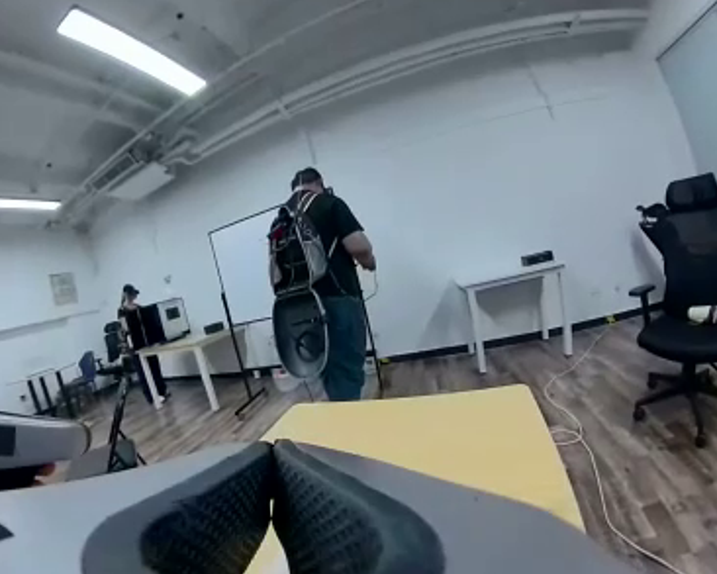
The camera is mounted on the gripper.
Tell me how far into the scene the table seen at (453, 447) sits, measured from the camera. Roughly is fine. Reply in plain English.
The camera is separated from the table seen at (453, 447) by 0.5 m.
Depth of the point at (312, 241) from the viewer? Roughly is fine. Reply in plain English.
The distance between the camera and the point at (312, 241) comes out to 1.5 m.
How far is the point at (402, 136) from me, looking through this camera? Roughly is fine. Reply in plain English.
Seen from the camera, the point at (402, 136) lies at a depth of 3.1 m.
What's the camera depth reading for the point at (204, 128)? Roughly is fine. Reply in plain English.
The estimated depth of the point at (204, 128) from the camera is 3.1 m.
